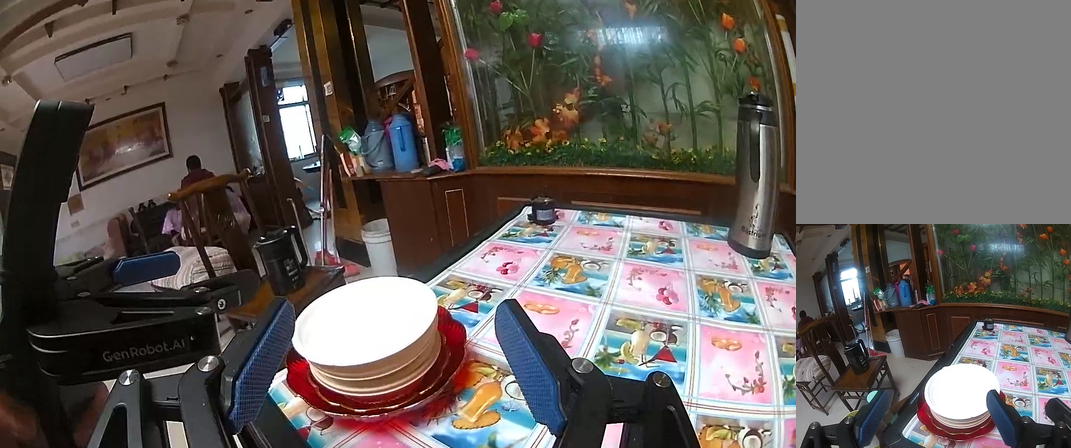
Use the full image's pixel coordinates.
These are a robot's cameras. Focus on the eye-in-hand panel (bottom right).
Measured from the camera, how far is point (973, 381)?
269mm

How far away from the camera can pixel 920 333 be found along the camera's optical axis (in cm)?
174.4

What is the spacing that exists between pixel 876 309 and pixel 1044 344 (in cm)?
207.9

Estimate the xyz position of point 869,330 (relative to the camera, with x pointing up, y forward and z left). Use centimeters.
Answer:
(12.5, 233.7, 117.4)

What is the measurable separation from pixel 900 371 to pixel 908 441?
5.193 feet

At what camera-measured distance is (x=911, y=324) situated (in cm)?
175.4

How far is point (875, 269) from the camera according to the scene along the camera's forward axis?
1870mm

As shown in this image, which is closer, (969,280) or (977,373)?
(977,373)

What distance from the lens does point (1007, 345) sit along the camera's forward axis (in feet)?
1.810

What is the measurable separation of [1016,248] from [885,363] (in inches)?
67.76

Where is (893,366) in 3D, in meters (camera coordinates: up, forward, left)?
(-0.426, 1.865, 0.569)

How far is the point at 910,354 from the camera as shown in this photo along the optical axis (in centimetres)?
198.9

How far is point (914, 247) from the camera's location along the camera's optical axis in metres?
1.456

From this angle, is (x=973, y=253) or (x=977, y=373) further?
(x=973, y=253)

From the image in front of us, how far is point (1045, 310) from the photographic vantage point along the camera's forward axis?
3.554 ft

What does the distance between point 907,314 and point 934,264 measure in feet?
2.298

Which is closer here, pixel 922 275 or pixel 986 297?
pixel 986 297
